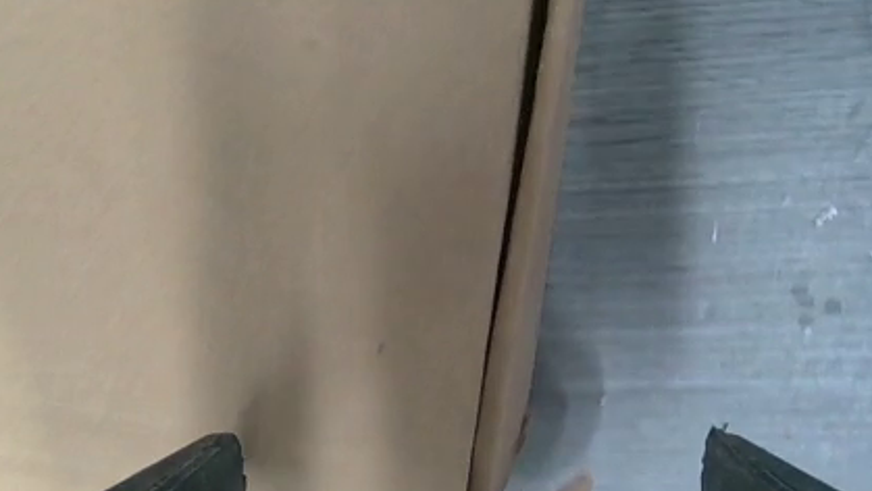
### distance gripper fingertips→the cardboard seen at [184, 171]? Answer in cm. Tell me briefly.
6.8 cm, roughly.

